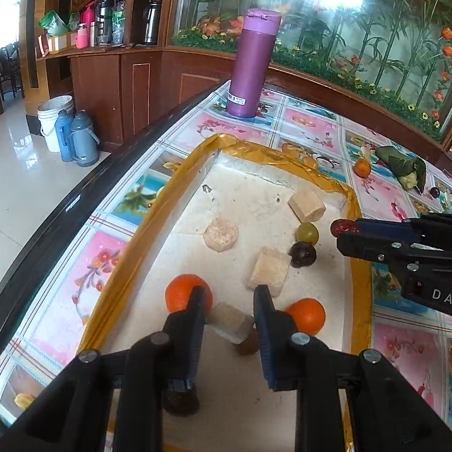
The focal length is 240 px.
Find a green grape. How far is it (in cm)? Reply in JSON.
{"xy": [306, 232], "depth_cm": 23.0}
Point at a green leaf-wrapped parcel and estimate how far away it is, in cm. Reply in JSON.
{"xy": [402, 166], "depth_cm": 39.1}
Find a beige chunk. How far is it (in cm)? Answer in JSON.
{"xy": [230, 322], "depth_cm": 12.1}
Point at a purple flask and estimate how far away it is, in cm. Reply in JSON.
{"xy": [251, 64], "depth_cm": 34.6}
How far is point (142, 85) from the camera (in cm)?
115.8
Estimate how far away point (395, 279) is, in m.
0.24
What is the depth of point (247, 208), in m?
0.26
